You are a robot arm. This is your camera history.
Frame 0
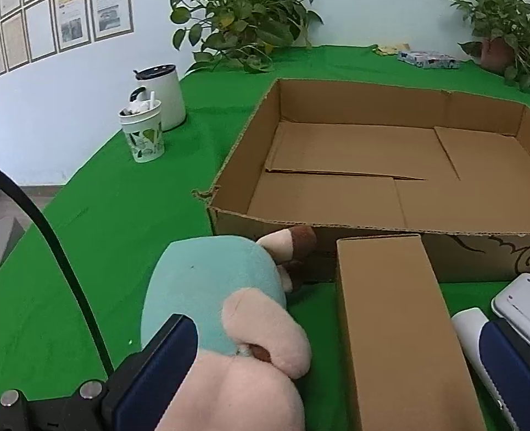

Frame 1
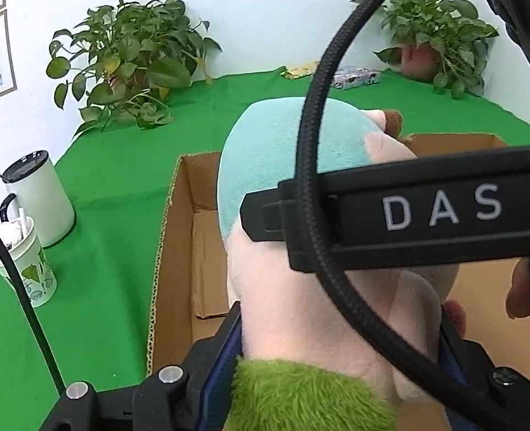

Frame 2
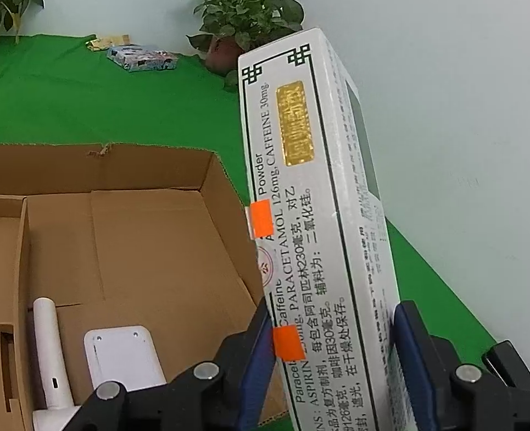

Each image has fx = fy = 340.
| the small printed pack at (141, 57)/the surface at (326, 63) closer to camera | the surface at (326, 63) |
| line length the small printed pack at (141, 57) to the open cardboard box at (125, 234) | 64.6 centimetres |
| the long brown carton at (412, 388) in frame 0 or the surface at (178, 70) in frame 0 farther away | the surface at (178, 70) in frame 0 |
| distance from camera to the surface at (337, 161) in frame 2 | 9.8 centimetres |
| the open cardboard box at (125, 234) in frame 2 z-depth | 38.2 centimetres |
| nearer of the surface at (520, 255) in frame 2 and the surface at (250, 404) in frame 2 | the surface at (250, 404) in frame 2 |
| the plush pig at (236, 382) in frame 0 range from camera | 14.6 centimetres |
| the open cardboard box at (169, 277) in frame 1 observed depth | 26.3 centimetres |
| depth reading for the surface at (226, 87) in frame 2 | 92.8 centimetres |
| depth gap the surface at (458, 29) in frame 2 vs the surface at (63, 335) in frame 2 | 28.2 centimetres |
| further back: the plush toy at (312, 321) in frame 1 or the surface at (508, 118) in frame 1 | the surface at (508, 118) in frame 1 |
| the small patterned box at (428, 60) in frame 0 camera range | 87.8 centimetres |
